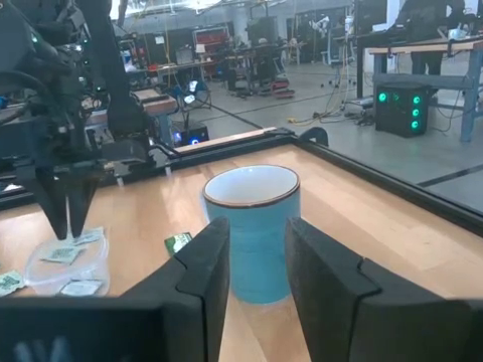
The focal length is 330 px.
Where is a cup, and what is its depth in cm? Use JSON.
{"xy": [252, 194], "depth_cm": 29.6}
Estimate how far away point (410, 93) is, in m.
3.268
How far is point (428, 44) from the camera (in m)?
2.977
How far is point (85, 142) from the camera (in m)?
0.357
